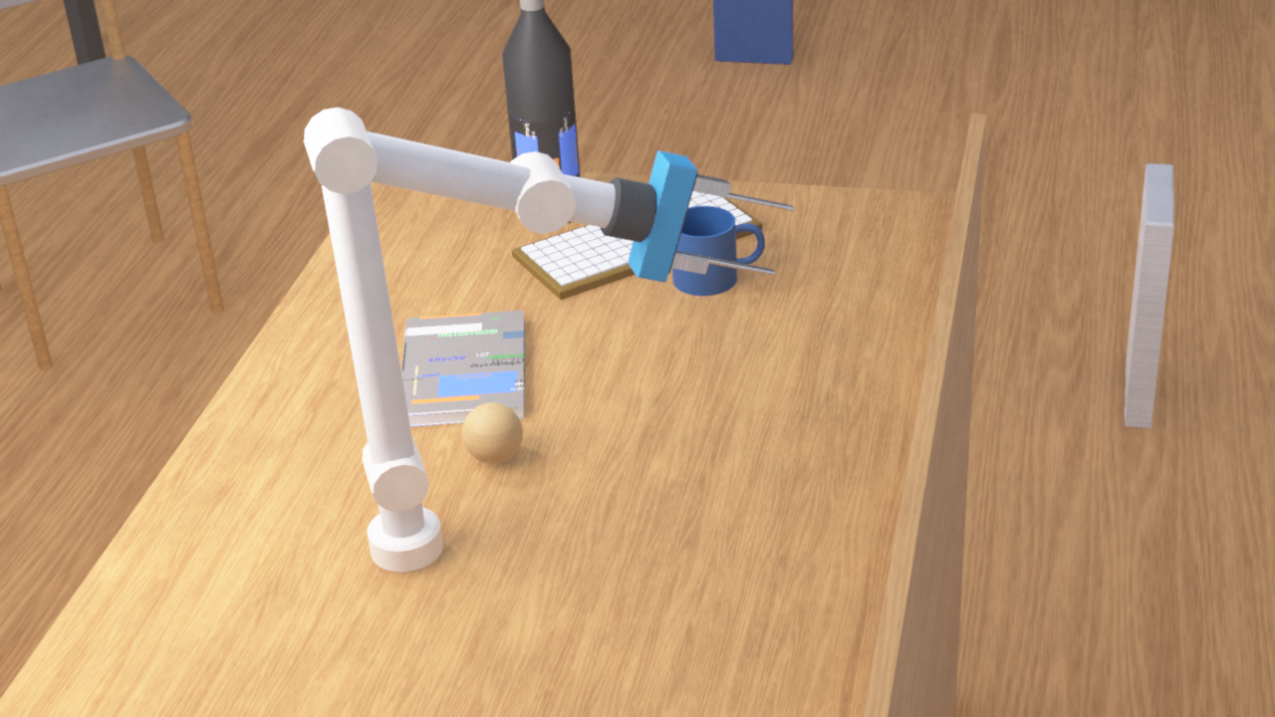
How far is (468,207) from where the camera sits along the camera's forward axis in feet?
8.643

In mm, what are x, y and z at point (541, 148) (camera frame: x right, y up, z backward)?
(-124, 271, -2513)

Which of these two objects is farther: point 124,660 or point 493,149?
point 493,149

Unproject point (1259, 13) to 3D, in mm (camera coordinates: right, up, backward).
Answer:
(1676, 930, -5238)

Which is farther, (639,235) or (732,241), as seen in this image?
(732,241)

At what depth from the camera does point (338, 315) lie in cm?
241.7

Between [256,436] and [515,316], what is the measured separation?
13.92 inches

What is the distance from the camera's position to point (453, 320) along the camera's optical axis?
236.2cm

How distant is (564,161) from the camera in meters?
2.533

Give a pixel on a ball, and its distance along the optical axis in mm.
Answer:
(492, 432), 2095 mm

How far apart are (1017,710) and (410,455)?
147.1 centimetres

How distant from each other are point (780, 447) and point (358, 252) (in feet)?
1.876

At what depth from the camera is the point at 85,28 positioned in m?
4.952

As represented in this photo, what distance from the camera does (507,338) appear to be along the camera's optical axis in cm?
232.1

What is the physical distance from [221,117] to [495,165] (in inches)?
132.61

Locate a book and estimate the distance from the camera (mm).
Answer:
(463, 365), 2275 mm

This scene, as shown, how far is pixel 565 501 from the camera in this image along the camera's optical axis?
2073 millimetres

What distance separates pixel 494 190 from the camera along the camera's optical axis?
182.3cm

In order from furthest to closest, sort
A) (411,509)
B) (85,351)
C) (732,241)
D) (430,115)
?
(430,115) > (85,351) > (732,241) > (411,509)
